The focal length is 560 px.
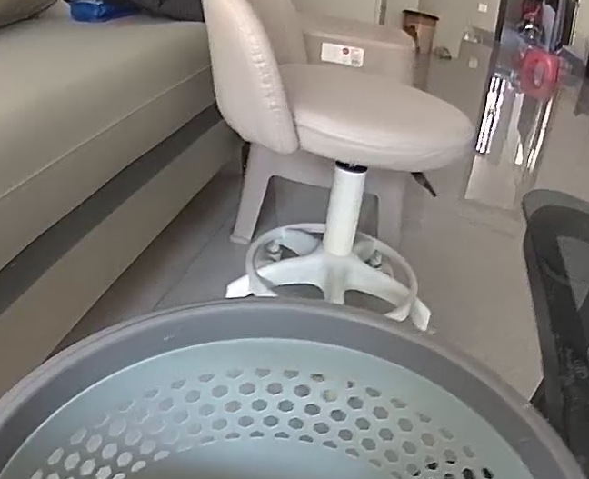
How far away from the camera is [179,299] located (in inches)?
38.28

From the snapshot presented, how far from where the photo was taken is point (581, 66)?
16.154 feet

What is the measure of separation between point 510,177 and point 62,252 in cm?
178.7

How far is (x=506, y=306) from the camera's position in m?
1.17

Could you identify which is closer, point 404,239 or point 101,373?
point 101,373

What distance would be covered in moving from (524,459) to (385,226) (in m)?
0.93

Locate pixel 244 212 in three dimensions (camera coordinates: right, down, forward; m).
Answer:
(-0.102, -0.056, 1.146)

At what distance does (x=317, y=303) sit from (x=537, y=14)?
5.83 metres

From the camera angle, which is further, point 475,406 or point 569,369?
point 569,369

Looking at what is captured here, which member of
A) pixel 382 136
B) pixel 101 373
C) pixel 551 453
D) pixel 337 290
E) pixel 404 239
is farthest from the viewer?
pixel 404 239

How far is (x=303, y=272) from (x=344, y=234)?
0.09m

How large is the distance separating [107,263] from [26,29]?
591 millimetres

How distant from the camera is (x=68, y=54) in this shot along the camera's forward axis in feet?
2.27

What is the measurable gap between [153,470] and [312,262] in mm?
627

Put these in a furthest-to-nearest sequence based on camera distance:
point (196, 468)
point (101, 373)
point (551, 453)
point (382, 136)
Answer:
point (382, 136), point (196, 468), point (101, 373), point (551, 453)

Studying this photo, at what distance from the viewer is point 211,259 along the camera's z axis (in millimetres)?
1094

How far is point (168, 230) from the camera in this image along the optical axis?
45.83 inches

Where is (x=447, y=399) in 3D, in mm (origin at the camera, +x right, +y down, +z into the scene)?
(74, 71, 249)

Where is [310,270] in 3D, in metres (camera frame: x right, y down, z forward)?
(0.025, 0.048, 0.886)

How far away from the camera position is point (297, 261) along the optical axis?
0.88 m

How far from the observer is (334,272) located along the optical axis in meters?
0.89

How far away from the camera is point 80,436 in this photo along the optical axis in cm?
22.8

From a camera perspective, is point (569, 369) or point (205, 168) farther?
point (205, 168)
